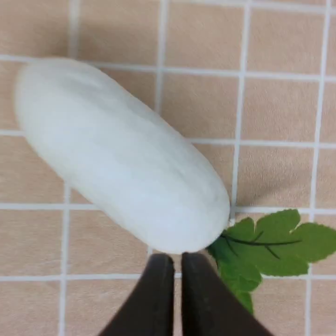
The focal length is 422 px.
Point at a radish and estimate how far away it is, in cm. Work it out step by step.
Pixel: (120, 154)
Opposite edges: (17, 75), (220, 233)
Apparent span = √((220 − 17)² + (233 − 75)²) = 257 px
True span ≈ 12.3 cm
Distance = focal length × true span / apparent span = 422 × 12.3 / 257 = 20.2 cm
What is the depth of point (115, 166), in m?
0.187
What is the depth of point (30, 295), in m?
0.237
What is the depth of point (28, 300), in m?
0.237
